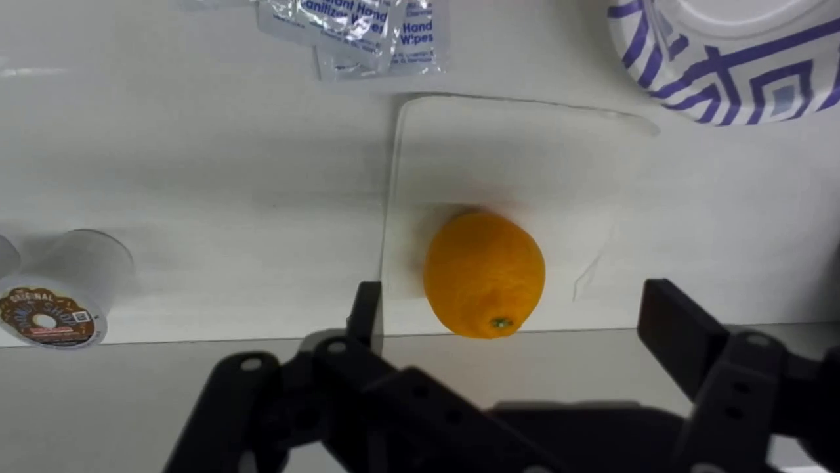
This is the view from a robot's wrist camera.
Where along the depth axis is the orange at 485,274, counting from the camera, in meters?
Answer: 0.223 m
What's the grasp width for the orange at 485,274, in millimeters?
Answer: 61 mm
